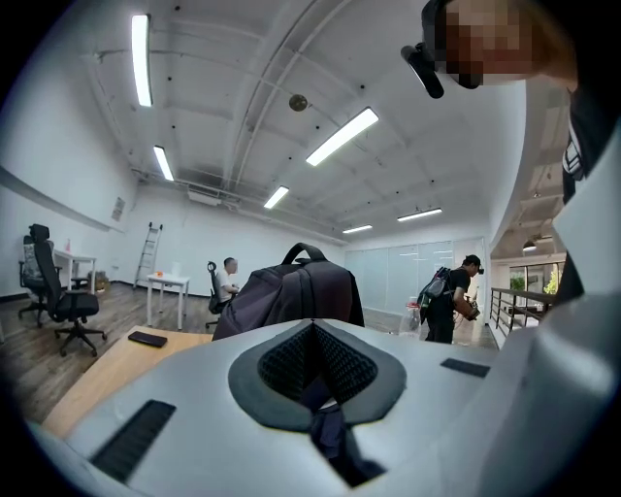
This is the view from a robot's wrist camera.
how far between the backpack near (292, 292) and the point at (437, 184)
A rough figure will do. 486 centimeters
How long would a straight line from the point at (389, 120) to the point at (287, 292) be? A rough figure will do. 316 centimeters
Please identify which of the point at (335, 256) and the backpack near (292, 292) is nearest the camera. The backpack near (292, 292)
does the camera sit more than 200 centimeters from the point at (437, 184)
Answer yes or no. Yes
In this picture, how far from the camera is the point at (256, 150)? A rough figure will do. 285 centimeters
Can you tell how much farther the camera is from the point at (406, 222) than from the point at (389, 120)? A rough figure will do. 284 centimeters
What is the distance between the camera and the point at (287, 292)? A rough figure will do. 17 centimeters
